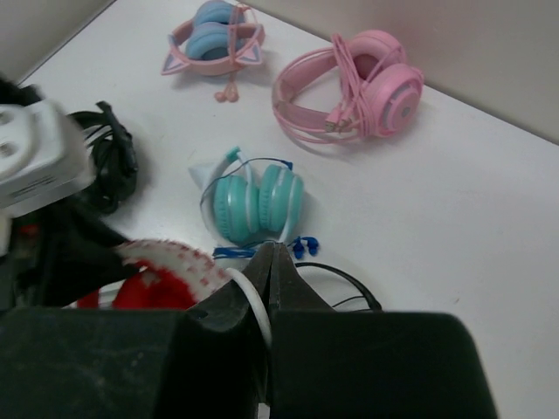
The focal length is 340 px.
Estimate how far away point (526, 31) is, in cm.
41.6
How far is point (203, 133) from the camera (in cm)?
56.1
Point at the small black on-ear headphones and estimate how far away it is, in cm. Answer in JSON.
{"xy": [113, 153], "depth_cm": 48.2}
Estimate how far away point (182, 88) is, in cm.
59.7
